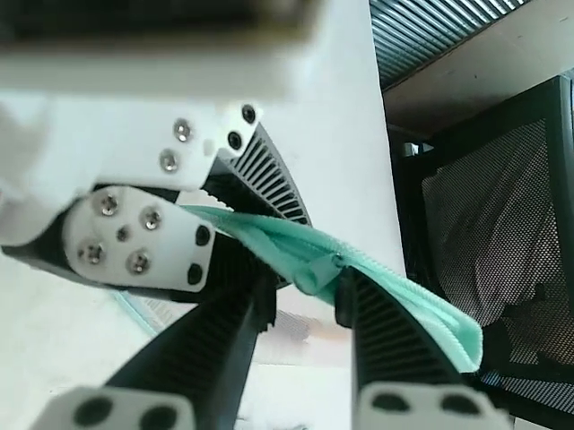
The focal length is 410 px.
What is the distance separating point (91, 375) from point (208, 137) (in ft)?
0.688

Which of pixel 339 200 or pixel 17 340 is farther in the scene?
pixel 339 200

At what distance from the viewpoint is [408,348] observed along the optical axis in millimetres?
89

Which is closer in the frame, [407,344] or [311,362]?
[407,344]

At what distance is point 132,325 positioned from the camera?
0.919 ft

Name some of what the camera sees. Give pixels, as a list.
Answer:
- small zip slider (317, 269)

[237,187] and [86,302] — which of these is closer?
[237,187]

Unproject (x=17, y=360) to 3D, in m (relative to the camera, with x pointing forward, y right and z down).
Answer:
(0.234, -0.152, 0.087)

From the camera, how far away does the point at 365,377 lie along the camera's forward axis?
83 millimetres

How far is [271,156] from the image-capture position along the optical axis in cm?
15.2

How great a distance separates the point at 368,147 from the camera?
488 mm

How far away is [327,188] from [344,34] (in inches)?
7.58

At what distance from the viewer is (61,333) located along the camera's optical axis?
0.252 meters

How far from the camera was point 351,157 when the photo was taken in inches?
18.20

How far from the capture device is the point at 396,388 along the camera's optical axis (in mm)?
79

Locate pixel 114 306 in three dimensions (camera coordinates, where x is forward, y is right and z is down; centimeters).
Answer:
(27.4, -11.2, 6.6)
